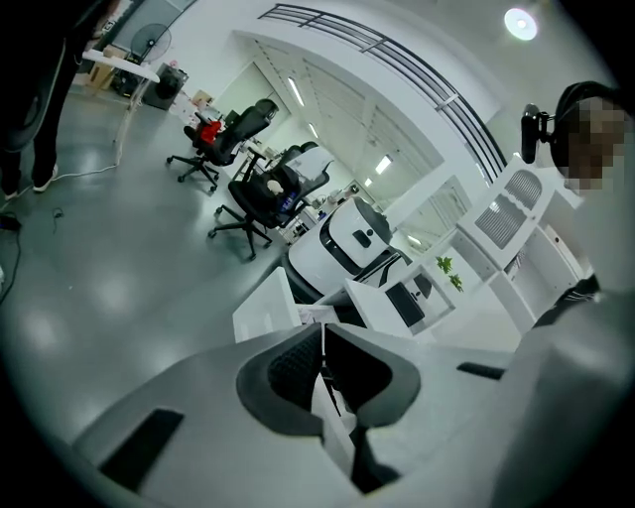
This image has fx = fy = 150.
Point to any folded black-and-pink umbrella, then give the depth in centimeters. no folded black-and-pink umbrella in this image
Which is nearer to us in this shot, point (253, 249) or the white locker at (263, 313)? the white locker at (263, 313)
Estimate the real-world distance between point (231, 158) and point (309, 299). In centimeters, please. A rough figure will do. 161 cm
